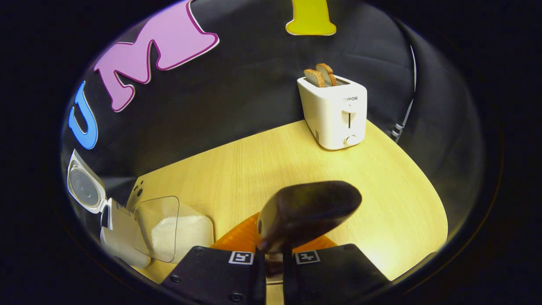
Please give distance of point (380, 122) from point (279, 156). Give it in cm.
46.1 cm
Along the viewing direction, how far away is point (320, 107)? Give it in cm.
26.3 cm
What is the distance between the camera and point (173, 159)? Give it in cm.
47.4 cm
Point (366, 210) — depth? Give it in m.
0.197 m
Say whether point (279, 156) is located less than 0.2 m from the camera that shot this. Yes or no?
no
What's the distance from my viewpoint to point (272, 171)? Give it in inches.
13.4 in
